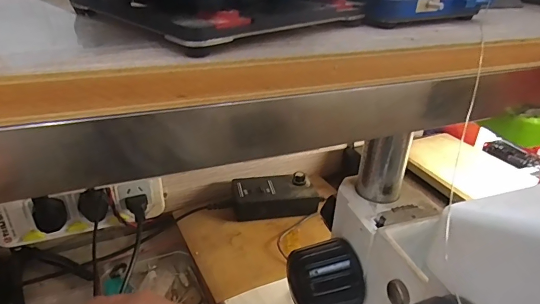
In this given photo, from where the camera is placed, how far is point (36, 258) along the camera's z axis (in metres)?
0.447

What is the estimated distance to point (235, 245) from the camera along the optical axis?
454 mm

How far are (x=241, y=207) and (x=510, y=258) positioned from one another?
0.390 m

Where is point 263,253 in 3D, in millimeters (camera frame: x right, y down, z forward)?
(-7, 117, 439)

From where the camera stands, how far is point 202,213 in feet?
1.650

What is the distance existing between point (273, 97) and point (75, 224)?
15.23 inches

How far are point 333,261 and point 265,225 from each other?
233 millimetres

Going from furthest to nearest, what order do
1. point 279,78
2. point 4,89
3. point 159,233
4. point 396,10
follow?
point 159,233 > point 396,10 > point 279,78 > point 4,89

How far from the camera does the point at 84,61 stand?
13.9cm

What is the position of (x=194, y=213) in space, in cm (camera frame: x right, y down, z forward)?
(-9.8, 8.0, 50.1)

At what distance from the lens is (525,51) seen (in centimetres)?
21.2

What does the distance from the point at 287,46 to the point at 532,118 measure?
17.1 cm

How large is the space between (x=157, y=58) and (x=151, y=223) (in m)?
0.398

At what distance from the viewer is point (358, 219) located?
0.263m

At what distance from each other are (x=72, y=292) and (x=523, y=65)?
45.8cm

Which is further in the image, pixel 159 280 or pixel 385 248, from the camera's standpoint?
pixel 159 280

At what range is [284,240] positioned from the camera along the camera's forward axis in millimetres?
458

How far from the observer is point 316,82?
17.0cm

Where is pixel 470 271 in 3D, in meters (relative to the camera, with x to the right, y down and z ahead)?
(0.073, 0.043, 0.139)

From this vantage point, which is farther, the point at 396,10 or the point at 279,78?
the point at 396,10

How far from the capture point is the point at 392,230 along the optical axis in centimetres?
23.9

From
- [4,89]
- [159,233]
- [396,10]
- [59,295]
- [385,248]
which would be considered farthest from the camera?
[159,233]

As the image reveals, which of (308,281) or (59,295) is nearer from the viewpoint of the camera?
(308,281)
